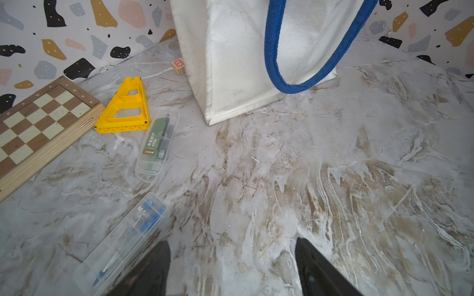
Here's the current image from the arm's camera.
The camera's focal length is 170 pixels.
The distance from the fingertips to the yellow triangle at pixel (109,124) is 32.2 centimetres.
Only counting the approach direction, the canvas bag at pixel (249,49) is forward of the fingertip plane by 20.1 centimetres.
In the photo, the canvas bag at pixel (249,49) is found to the right of the gripper.
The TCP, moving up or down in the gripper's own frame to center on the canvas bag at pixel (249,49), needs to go 10.4 centimetres up.
